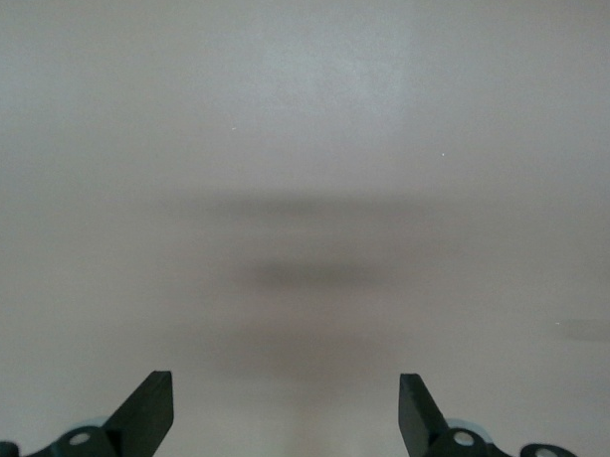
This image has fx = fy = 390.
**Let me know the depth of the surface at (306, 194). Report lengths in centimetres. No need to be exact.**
52 cm

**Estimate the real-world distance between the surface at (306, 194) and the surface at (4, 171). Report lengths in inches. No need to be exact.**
16 in

